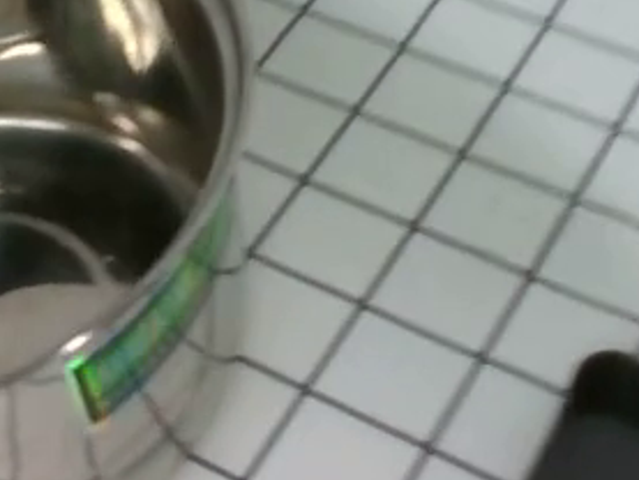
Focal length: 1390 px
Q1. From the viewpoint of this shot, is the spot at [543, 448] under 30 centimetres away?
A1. No.

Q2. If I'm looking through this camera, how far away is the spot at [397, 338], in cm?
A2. 49.9

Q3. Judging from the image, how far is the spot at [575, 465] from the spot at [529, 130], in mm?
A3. 145

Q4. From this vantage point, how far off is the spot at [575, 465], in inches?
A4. 18.3

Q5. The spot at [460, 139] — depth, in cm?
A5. 55.0

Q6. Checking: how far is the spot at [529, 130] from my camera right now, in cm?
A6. 55.1

